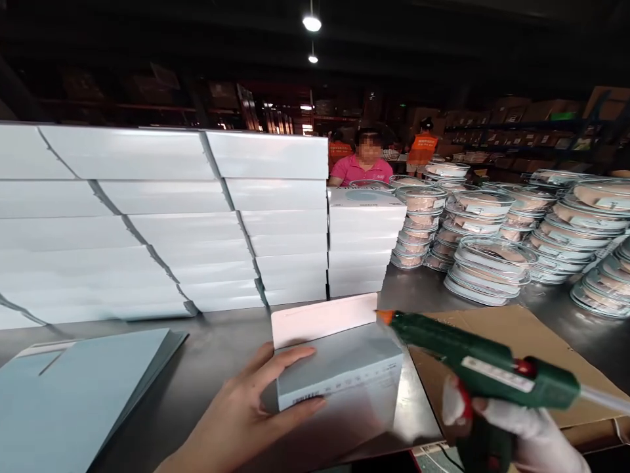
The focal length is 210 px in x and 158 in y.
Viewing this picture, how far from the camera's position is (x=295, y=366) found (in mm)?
229

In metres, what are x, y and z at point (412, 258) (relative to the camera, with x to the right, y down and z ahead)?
(0.303, 0.093, 0.606)

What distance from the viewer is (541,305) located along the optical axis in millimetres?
518

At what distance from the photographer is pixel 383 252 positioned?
43.5 centimetres

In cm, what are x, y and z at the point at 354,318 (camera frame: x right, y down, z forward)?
(5.3, 14.3, 26.9)

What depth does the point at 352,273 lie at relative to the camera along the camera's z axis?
0.486m

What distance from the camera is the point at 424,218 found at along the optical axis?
51.1cm

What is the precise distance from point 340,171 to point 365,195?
3.642ft

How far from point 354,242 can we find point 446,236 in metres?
0.334

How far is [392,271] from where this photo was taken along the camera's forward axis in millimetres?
654

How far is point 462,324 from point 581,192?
474mm

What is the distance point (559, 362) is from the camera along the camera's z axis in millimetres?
312

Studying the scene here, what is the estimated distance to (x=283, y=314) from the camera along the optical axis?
0.252m

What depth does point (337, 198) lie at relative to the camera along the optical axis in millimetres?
400

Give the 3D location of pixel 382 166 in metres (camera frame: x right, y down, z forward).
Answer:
(0.461, -0.638, 1.367)

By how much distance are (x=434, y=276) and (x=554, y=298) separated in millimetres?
356
